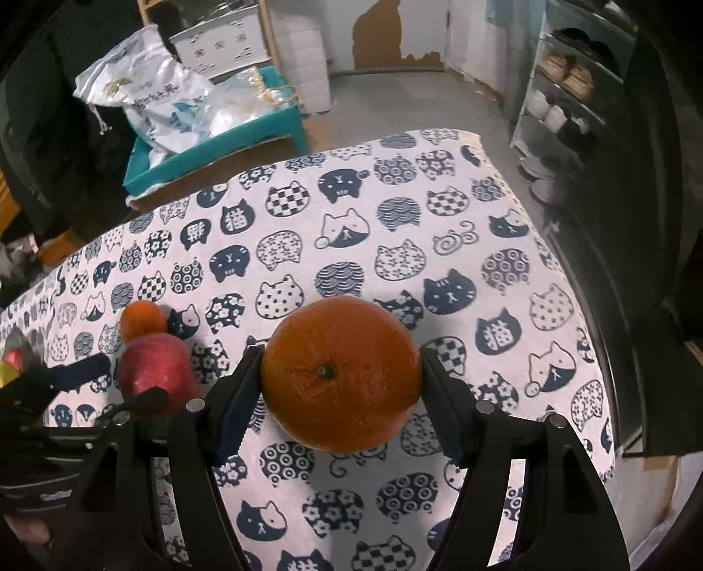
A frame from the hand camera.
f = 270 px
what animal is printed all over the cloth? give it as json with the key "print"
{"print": "cats"}
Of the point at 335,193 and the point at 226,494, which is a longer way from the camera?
point at 335,193
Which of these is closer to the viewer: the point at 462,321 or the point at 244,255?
point at 462,321
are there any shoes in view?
yes, on the rack
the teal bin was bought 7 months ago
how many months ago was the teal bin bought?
the teal bin was bought 7 months ago.
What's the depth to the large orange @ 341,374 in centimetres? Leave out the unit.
8.5
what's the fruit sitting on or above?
a table covered with a patterned cloth
